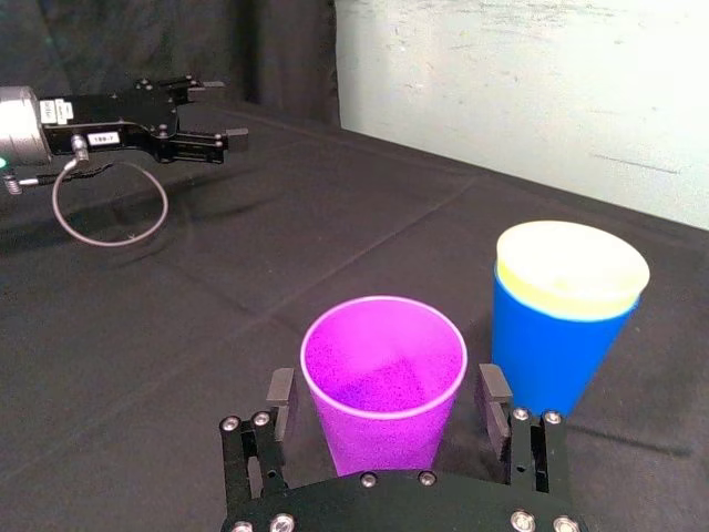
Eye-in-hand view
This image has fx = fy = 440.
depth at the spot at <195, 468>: 22 cm
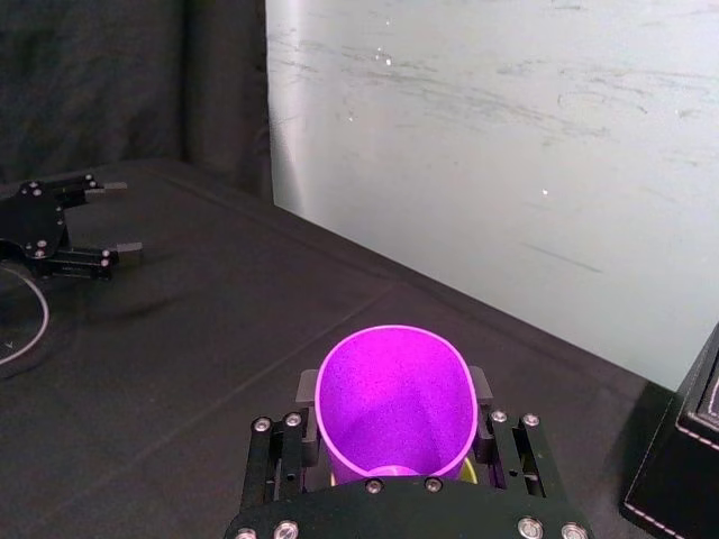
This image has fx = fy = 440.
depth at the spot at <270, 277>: 49 cm
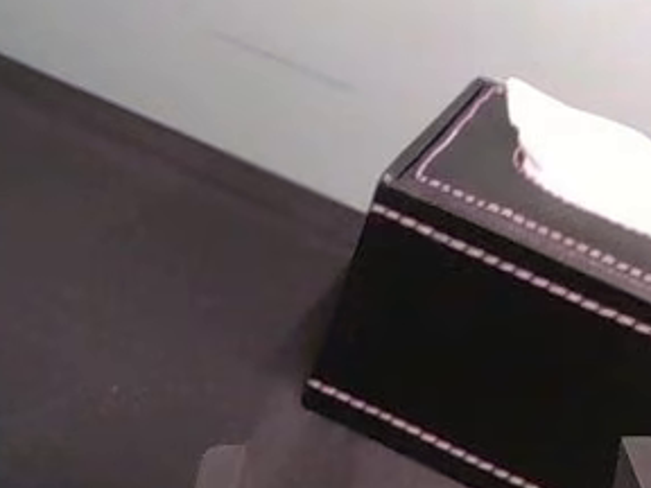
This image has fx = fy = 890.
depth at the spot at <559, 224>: 27 cm
